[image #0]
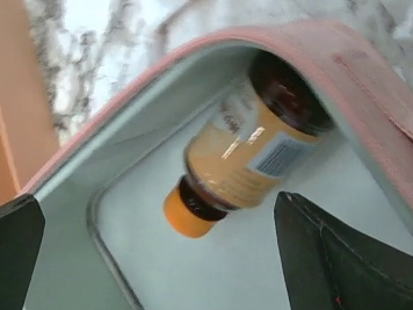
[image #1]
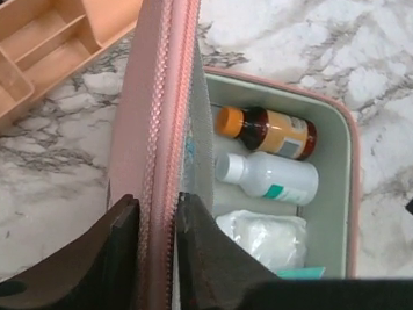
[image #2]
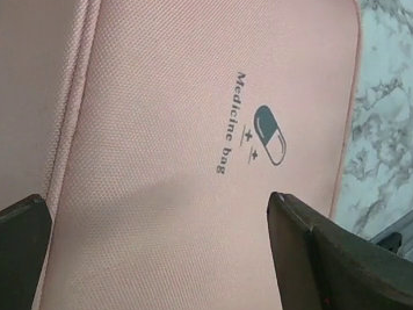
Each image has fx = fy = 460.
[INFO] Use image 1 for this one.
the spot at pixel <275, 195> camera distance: 45.6 cm
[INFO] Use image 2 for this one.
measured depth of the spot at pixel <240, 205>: 24.1 cm
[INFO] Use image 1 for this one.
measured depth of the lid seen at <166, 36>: 13.1 cm
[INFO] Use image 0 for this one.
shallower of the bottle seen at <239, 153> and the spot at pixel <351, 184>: the bottle seen at <239, 153>
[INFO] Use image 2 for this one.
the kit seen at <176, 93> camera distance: 19.9 cm
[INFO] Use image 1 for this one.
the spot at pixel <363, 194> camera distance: 56.0 cm
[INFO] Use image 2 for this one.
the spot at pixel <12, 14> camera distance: 20.5 cm
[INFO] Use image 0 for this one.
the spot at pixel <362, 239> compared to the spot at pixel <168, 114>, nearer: the spot at pixel <362, 239>
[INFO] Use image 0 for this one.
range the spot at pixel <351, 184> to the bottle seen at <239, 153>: 6.5 cm
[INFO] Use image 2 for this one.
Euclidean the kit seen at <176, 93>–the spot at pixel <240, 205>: 7.5 cm
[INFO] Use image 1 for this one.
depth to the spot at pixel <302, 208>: 49.9 cm
